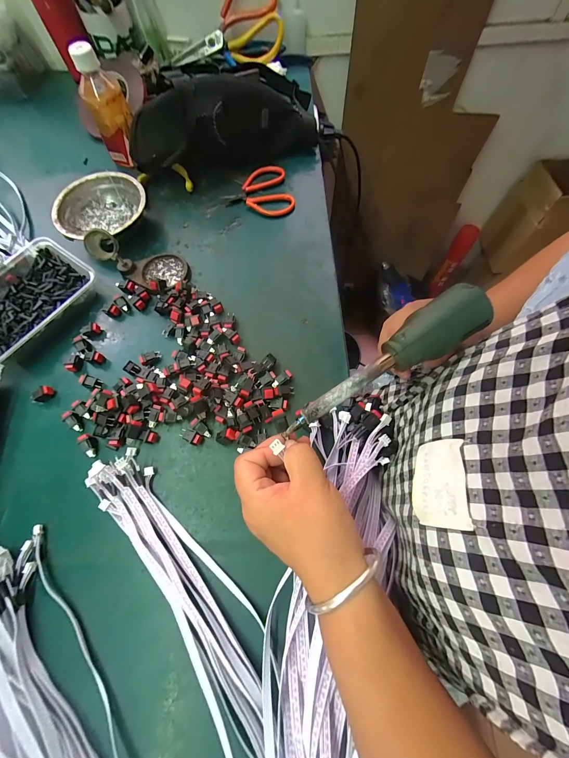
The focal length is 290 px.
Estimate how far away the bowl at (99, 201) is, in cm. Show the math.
Endpoints: (52, 206), (145, 205)
Real span ~ 13.8 cm
Span in the image = sqrt((145 - 52)**2 + (206 - 205)**2) = 93 px
Depth = focal length * real span / span in the image = 290 * 13.8 / 93 = 43.0 cm
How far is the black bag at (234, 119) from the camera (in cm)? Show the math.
Endpoints: (130, 131), (312, 110)
Real span ~ 27.7 cm
Span in the image = sqrt((312 - 130)**2 + (131 - 110)**2) = 183 px
Depth = focal length * real span / span in the image = 290 * 27.7 / 183 = 43.9 cm
